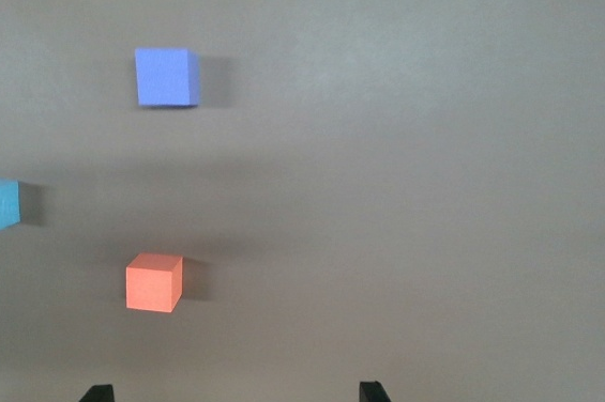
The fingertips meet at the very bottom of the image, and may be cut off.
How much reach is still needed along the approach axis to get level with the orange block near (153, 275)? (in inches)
~15.2 in

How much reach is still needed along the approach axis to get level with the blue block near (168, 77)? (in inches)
~12.9 in

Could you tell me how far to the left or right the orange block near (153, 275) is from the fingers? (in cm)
left by 13.3 cm

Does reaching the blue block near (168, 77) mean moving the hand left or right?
left

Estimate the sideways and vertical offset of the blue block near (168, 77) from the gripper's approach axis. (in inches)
left by 3.7 in / up by 8.1 in

